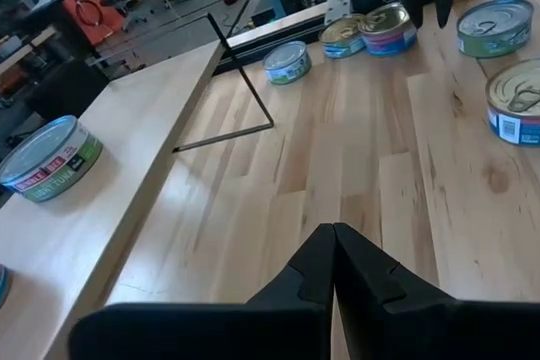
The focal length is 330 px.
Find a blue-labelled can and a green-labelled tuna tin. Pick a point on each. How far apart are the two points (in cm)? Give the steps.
Blue-labelled can: pixel (387, 29), depth ≈ 47.1 cm
Green-labelled tuna tin: pixel (49, 161), depth ≈ 27.6 cm
Gap across the image ≈ 39.8 cm
Depth gap = 47.1 − 27.6 = 19.5 cm
Distance = √(gap across the image² + depth gap²) = √(39.8² + 19.5²) = 44.3 cm
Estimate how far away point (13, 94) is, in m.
3.013
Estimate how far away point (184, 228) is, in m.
0.423
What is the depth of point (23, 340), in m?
0.184
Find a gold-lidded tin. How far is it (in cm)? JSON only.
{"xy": [340, 36], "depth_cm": 53.7}
